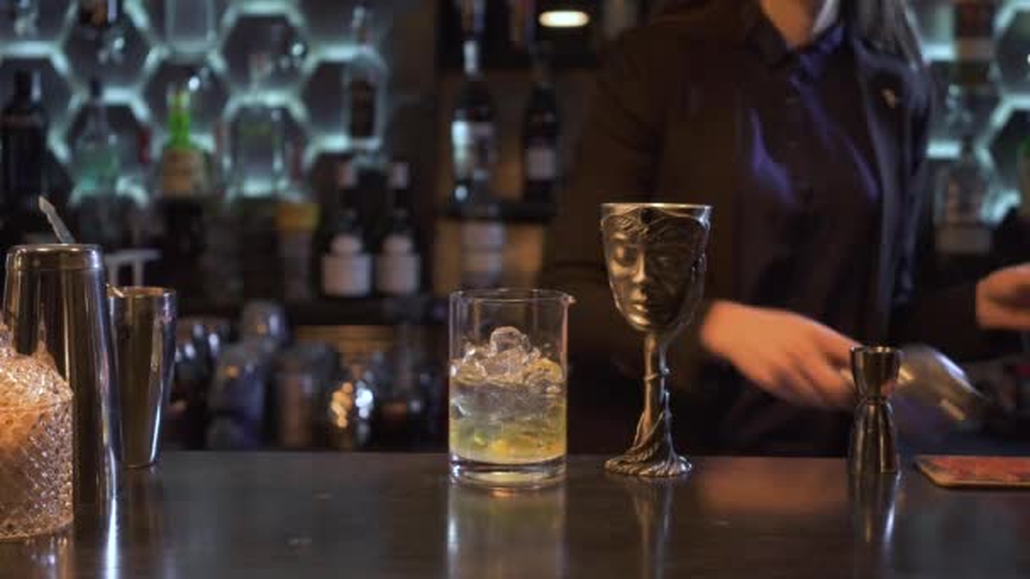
Tip to tip, the liquor bottle on shelf at (x=182, y=200) measures about 0.30 meters.
Of the liquor bottle on shelf at (x=182, y=200) and the bartender's dark shirt, nearest the camera position is the bartender's dark shirt.
The breadth of the liquor bottle on shelf at (x=182, y=200) is about 0.07 meters.
Measured point to point, the bartender's dark shirt at (x=803, y=214) and the liquor bottle on shelf at (x=182, y=200) are 1.19 meters apart.
